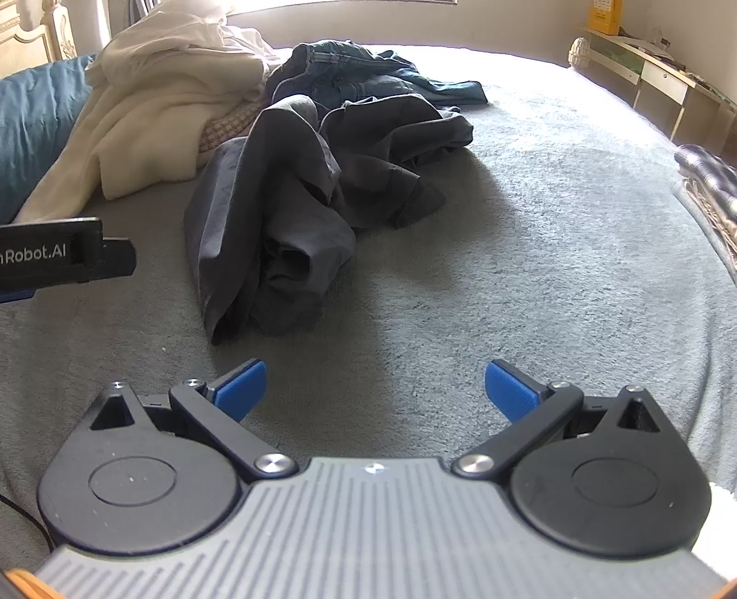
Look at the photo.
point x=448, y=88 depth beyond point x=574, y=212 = 17.5 cm
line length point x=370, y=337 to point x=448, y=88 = 52.1 cm
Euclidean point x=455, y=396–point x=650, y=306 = 23.8 cm
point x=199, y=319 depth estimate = 26.2 cm
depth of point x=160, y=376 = 22.6 cm
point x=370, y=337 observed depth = 25.0 cm
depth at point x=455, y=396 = 21.8 cm
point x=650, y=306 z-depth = 26.7 cm
